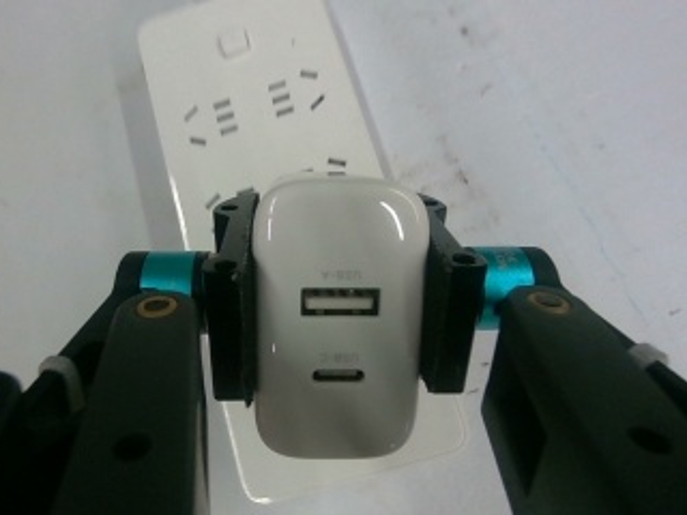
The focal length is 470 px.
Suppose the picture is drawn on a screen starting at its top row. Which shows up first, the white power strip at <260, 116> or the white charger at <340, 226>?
The white power strip
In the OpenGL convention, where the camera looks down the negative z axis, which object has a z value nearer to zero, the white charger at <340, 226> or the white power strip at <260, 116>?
The white charger
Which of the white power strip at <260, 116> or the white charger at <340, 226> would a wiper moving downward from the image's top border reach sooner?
The white power strip
